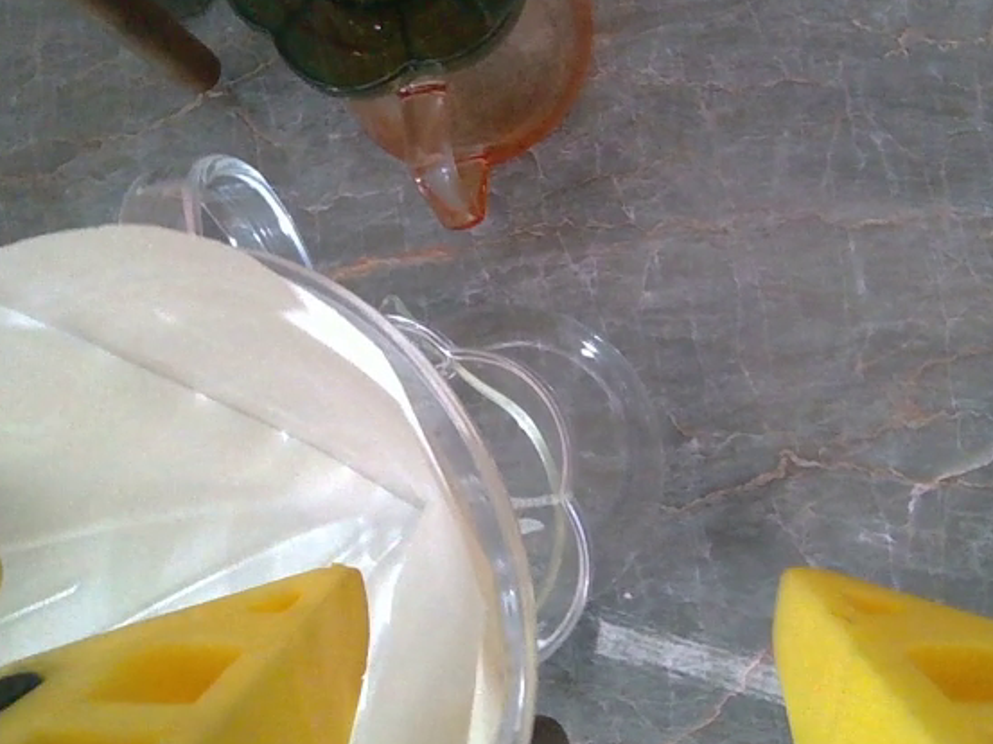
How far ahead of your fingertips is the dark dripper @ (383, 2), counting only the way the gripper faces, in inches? roughly 5.8 in
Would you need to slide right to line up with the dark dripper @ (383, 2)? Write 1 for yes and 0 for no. 0
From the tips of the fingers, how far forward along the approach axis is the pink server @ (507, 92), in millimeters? roughly 223 mm
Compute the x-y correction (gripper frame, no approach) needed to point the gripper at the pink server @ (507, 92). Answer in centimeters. left 2.5 cm, up 3.8 cm
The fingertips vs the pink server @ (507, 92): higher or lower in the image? lower
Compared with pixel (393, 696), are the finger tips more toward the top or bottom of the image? top
